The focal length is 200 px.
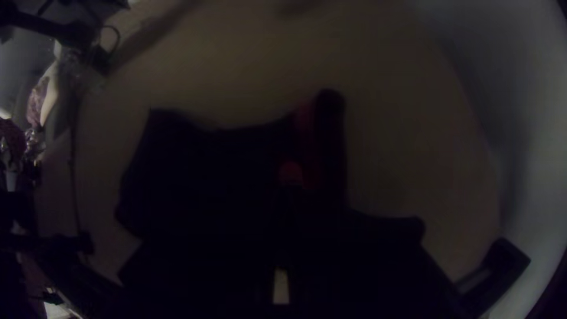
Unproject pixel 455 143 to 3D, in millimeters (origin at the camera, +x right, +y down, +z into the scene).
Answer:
(261, 13, 228)

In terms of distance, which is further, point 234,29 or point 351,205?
point 234,29

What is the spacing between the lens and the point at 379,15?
30.1cm

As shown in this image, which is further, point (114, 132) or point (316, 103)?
point (114, 132)

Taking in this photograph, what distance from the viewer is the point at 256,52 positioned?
27.7 centimetres

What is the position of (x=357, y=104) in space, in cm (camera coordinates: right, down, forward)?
(9.5, -4.0, 24.9)

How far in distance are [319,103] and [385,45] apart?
18.3 centimetres

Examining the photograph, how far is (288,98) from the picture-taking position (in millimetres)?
254

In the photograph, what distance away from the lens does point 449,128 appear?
23.5cm

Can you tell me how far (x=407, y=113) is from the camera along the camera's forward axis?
0.244 m

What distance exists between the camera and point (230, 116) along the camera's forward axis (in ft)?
0.819

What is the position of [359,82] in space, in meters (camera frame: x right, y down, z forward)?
(0.103, -0.073, 0.259)

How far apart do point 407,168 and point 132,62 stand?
48.9 centimetres

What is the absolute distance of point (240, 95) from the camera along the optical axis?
25.7 centimetres

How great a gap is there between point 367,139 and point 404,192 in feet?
0.278

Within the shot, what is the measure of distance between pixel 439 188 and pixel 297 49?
0.936 ft

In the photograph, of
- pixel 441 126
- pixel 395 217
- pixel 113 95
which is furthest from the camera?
pixel 113 95

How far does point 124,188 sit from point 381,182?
0.348 m

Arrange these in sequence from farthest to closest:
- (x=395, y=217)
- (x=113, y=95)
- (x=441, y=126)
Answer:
(x=113, y=95) → (x=441, y=126) → (x=395, y=217)

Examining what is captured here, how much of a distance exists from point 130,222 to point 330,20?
1.432 ft

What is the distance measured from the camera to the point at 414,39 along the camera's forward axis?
284 millimetres

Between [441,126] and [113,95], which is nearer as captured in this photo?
[441,126]

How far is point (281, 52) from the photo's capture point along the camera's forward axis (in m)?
0.276
